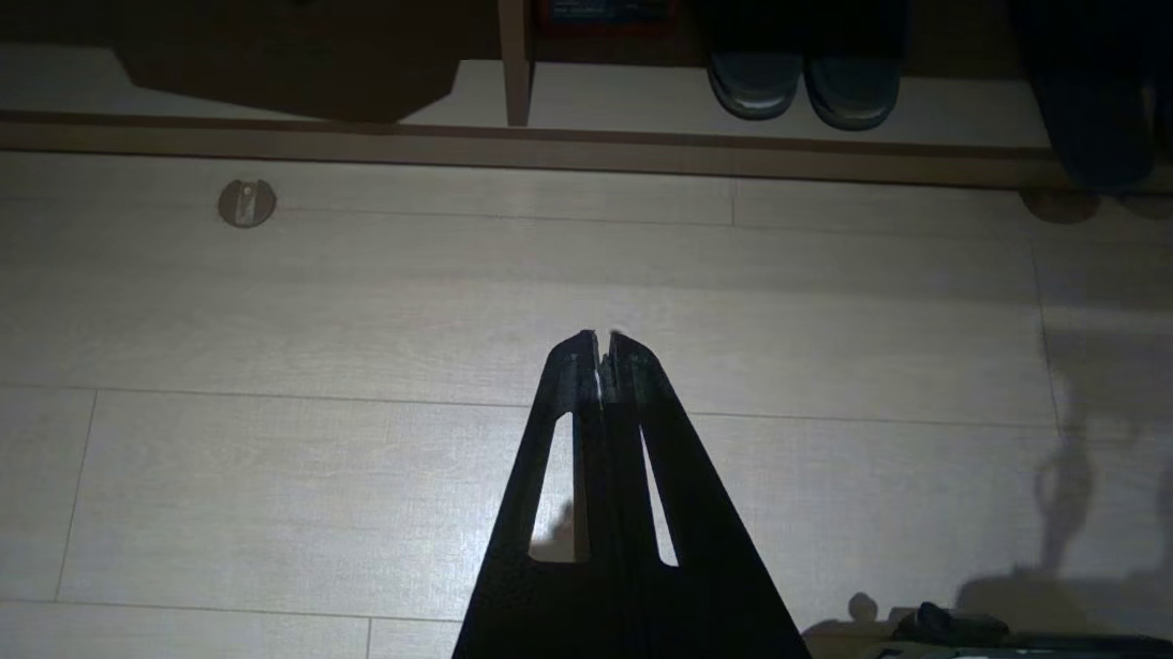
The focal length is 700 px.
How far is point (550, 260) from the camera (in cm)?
70.3
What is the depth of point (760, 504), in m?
0.648
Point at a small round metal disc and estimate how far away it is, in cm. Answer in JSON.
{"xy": [246, 203], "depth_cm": 71.8}
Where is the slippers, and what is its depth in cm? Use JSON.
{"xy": [1127, 121], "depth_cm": 63.4}
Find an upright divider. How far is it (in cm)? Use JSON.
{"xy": [516, 56], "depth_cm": 57.0}
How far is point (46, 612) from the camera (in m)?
0.624
